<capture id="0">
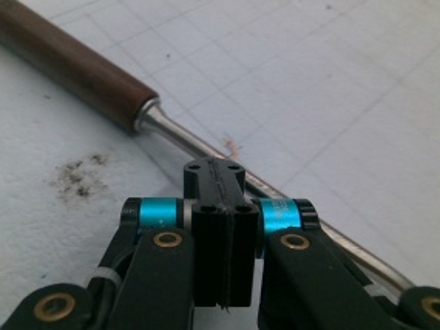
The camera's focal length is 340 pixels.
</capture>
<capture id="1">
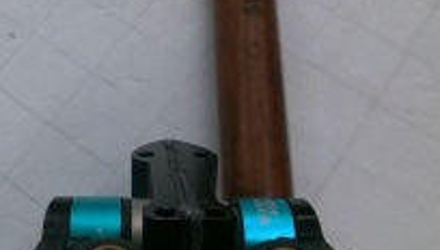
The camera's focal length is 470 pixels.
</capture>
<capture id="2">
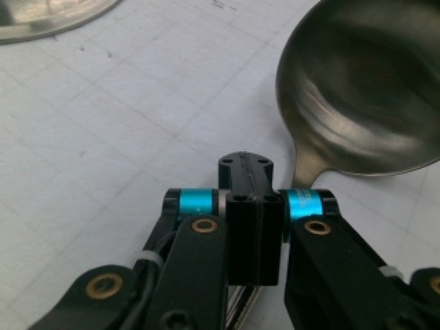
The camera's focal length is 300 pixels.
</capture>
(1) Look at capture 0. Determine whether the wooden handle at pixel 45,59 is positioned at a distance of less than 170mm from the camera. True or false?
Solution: True.
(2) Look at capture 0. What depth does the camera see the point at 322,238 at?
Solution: 80mm.
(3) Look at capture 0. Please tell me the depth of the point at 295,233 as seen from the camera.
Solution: 73mm.
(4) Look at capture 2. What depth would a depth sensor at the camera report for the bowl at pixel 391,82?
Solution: 103mm.
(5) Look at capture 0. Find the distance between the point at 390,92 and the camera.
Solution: 167mm.
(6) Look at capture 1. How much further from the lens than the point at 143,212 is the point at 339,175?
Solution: 58mm.
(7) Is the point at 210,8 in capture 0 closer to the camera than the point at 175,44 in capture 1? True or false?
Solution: False.
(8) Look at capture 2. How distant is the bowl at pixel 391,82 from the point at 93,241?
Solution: 114mm.
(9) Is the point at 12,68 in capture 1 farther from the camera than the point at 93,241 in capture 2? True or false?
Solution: True.
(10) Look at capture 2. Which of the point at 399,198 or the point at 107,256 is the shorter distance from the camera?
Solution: The point at 107,256.
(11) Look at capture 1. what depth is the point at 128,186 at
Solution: 123mm.
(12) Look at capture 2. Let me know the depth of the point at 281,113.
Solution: 108mm.
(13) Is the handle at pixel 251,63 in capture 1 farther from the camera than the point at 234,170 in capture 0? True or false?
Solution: True.
